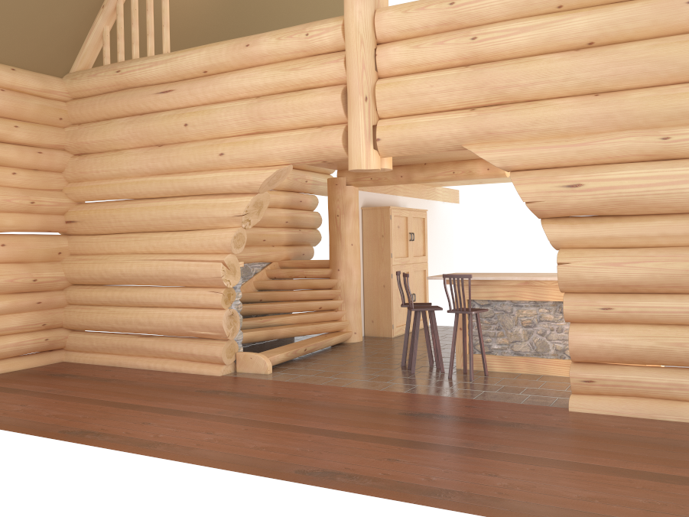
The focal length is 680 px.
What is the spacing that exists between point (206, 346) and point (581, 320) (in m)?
4.90

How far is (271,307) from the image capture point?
1123cm

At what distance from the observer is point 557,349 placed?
8.67 metres

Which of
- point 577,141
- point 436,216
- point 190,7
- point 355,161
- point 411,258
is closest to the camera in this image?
point 577,141

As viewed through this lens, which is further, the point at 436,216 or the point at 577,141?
the point at 436,216

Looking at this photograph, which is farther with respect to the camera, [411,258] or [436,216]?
[436,216]

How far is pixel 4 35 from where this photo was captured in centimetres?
934

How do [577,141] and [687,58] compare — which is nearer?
[687,58]

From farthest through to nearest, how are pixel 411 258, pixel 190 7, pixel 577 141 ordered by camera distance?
pixel 411 258, pixel 190 7, pixel 577 141

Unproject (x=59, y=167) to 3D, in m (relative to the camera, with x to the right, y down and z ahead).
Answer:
(-4.37, -1.40, 10.32)

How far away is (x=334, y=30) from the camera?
815cm

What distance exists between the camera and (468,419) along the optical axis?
660 centimetres

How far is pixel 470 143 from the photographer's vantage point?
744 centimetres

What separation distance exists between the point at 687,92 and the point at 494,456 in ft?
12.6

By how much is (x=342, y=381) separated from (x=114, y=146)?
4911 millimetres

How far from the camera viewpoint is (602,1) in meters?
6.82

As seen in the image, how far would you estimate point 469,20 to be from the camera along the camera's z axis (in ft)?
24.4

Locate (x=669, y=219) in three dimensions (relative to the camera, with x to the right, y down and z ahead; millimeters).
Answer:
(3130, -372, 6554)

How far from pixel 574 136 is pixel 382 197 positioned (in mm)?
6770

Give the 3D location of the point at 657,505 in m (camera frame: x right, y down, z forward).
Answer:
(2.00, 1.58, 4.38)

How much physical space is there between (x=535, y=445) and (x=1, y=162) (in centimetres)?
803

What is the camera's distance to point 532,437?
5967 millimetres

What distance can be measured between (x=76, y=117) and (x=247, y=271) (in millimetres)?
3689
